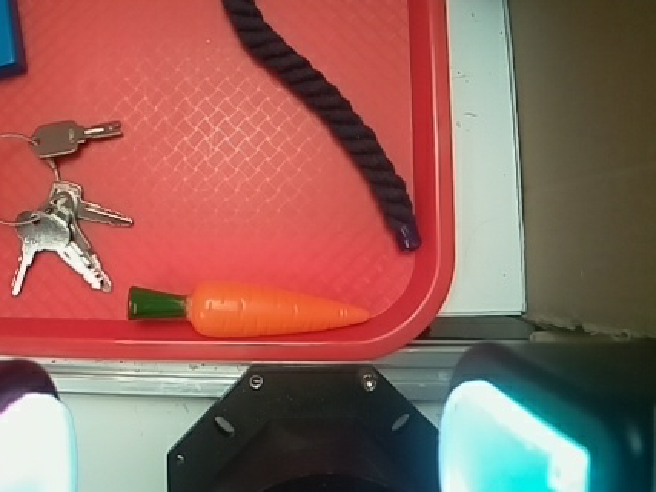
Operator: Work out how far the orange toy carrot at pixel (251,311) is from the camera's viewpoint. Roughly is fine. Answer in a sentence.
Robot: In this image, the depth of the orange toy carrot at pixel (251,311) is roughly 242 mm.
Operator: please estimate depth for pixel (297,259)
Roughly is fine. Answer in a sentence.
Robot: The image puts pixel (297,259) at a depth of 264 mm.
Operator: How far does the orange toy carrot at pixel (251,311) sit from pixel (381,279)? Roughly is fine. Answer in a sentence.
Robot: Pixel (381,279) and the orange toy carrot at pixel (251,311) are 71 mm apart.
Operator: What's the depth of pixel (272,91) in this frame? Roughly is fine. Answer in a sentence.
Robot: From the lens, pixel (272,91) is about 264 mm away.
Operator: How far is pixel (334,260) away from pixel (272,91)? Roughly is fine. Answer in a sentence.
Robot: The estimated distance from pixel (272,91) to pixel (334,260) is 95 mm.
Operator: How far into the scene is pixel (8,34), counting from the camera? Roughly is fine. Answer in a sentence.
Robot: The range from the camera to pixel (8,34) is 234 mm.
